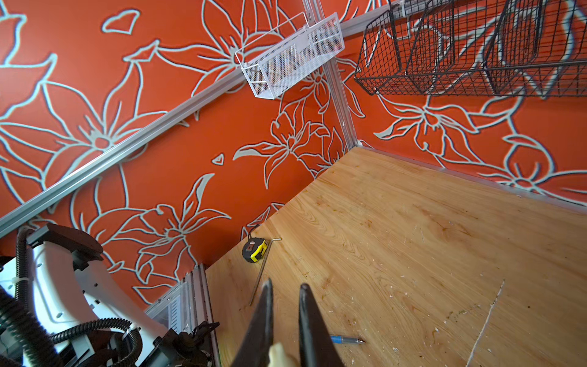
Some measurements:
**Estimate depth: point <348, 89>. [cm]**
roughly 74 centimeters

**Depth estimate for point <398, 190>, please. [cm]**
roughly 59 centimeters

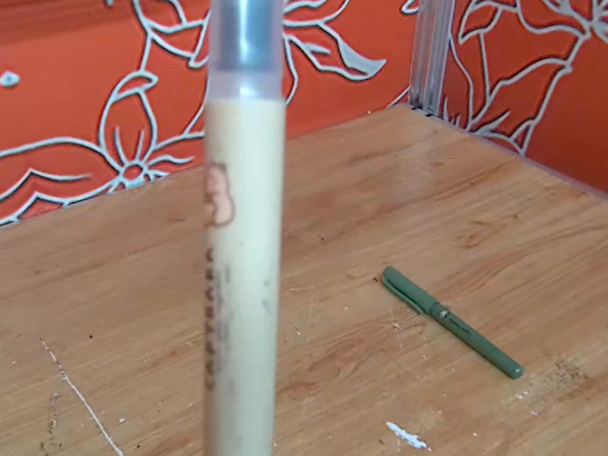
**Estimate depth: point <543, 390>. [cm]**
roughly 44 centimeters

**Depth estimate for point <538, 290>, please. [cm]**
roughly 53 centimeters

